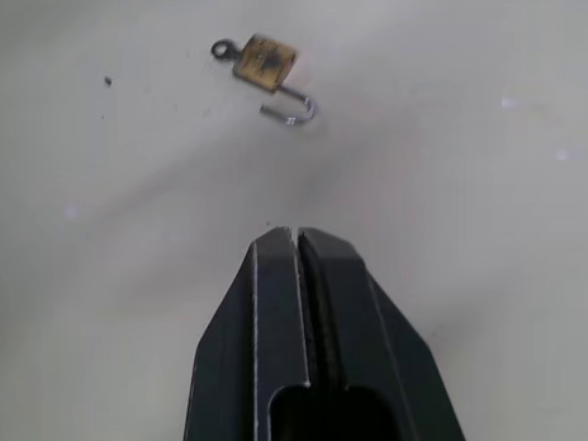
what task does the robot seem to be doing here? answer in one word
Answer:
grasping
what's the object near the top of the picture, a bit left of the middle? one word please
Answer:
padlock
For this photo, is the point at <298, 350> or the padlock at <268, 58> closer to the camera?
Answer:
point at <298, 350>
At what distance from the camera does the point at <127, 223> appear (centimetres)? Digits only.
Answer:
20.9
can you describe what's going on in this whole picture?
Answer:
a dark gripper with its jaws closed together reaches up from the bottom of the view over a pale, whitish surface. beyond it lies a small open brass-coloured padlock with a key sticking out of it. the surface is otherwise mostly bare, apart from a few dark specks and faint shiny spots.
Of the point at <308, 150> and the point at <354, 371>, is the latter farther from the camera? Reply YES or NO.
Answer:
NO
